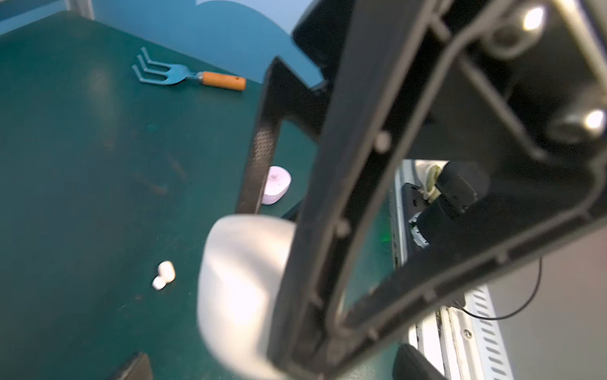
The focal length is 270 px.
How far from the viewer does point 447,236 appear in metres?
0.076

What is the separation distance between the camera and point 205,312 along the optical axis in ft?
0.222

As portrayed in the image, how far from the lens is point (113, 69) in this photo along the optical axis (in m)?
0.459

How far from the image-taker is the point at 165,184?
34.7 cm

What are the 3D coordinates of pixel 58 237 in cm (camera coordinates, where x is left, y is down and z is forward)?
(26.2, 4.7, 25.9)

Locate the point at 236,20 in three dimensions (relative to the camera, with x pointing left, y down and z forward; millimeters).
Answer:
(142, -318, 566)

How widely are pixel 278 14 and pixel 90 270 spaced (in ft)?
1.713

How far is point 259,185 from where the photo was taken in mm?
116

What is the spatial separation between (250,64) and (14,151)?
17.63 inches

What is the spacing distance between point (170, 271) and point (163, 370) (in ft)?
0.279

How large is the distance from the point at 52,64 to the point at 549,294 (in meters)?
0.858

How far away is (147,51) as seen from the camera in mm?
529

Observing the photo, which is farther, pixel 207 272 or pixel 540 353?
pixel 540 353

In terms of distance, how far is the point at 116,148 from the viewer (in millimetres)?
357

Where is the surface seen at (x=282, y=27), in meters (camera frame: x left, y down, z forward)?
(0.049, -0.300, 0.568)

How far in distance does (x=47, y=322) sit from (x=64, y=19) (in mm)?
580

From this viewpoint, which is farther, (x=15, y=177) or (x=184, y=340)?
(x=15, y=177)

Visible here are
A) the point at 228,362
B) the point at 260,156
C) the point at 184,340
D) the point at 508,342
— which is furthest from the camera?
the point at 508,342

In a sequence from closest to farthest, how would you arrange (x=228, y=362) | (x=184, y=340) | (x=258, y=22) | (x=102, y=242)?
(x=228, y=362) < (x=184, y=340) < (x=102, y=242) < (x=258, y=22)

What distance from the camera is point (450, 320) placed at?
0.369 meters

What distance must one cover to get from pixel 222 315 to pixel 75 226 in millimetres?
313

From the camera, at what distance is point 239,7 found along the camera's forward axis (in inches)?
21.69

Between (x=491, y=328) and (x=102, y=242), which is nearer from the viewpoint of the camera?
(x=102, y=242)
